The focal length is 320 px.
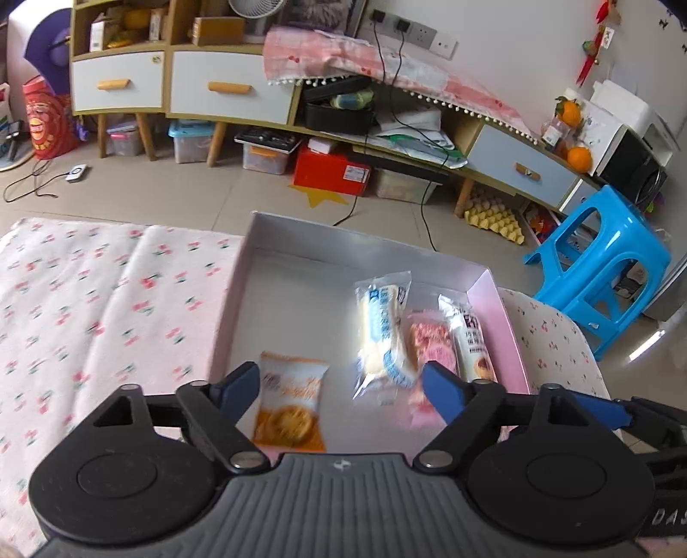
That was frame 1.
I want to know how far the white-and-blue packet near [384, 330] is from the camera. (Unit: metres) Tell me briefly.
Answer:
Maybe 0.246 m.
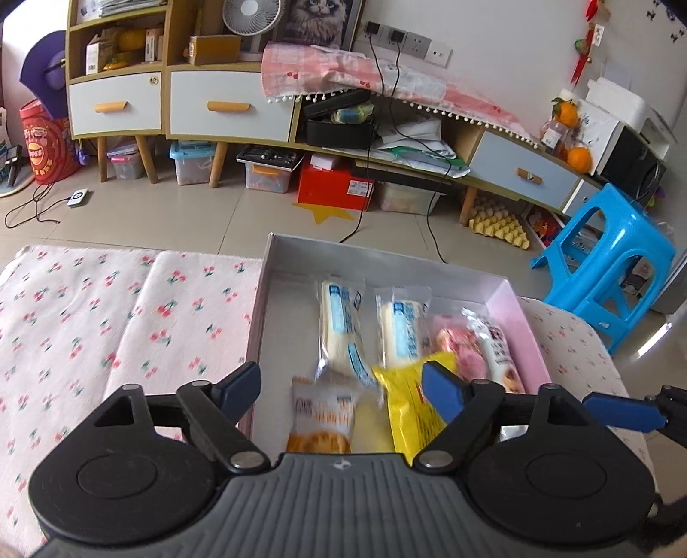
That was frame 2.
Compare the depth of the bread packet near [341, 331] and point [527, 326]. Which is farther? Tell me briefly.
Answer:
point [527, 326]
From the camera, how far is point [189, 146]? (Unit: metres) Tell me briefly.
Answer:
Approximately 0.833 m.
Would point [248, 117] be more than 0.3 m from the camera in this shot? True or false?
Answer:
True.
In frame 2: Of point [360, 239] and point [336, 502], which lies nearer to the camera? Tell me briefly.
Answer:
point [336, 502]
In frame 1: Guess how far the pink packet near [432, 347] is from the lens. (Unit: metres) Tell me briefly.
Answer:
Somewhere near 0.248 m.
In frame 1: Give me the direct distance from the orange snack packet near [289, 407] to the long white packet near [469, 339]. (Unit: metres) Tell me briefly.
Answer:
~0.167 m
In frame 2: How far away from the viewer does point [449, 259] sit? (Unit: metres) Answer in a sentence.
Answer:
That's 0.933 m.
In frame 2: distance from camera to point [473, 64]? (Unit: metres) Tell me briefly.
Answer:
Estimated at 0.845 m.
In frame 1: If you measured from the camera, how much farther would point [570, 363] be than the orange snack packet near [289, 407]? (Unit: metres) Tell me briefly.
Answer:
Roughly 0.130 m.
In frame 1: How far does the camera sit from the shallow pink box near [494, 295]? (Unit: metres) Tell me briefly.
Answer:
0.299 m from the camera.
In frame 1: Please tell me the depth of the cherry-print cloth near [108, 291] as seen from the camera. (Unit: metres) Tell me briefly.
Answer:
Maybe 0.223 m.
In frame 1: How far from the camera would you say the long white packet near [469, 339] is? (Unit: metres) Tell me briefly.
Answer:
Roughly 0.266 m.
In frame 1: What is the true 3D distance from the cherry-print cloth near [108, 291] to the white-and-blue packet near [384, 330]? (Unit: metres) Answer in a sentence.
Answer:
It's about 0.237 m.
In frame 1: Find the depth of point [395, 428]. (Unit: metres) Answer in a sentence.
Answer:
I'd estimate 0.225 m.
